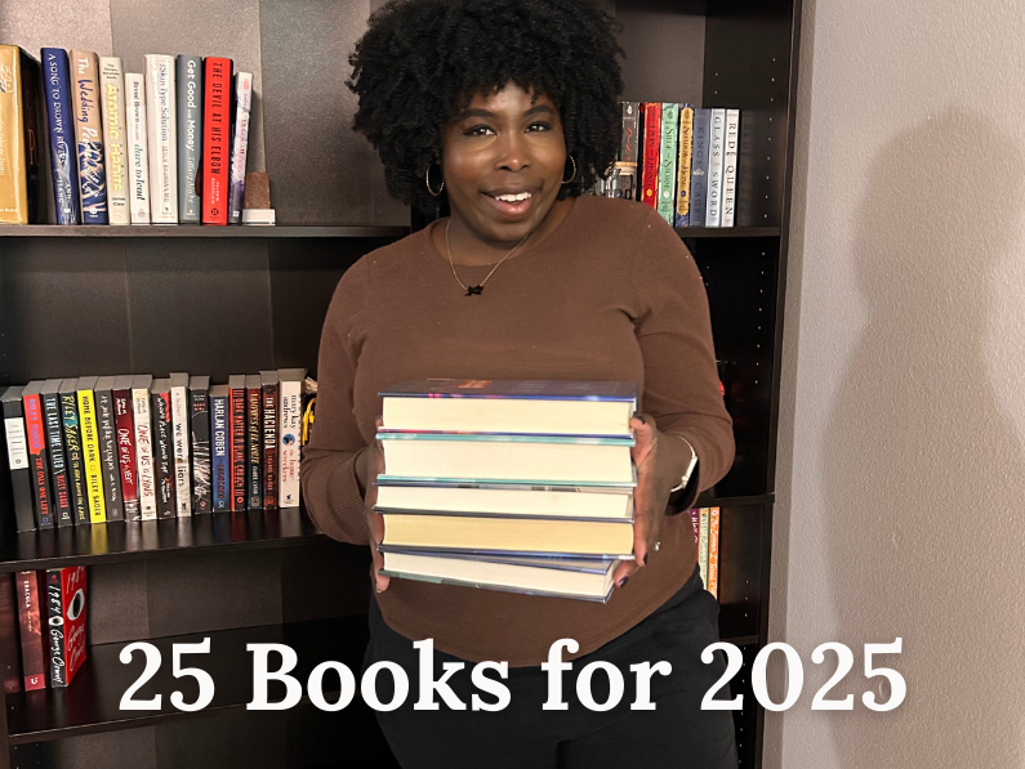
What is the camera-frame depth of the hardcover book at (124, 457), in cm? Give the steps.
Opposite edges: (122, 375), (130, 521)
Real size across the view ≈ 24.8 cm
Apparent size = √((130 - 122)² + (521 - 375)²) = 146 px
Focal length ≈ 950 px
Distance = focal length · real size / apparent size = 950 · 24.8 / 146 = 161.4 cm
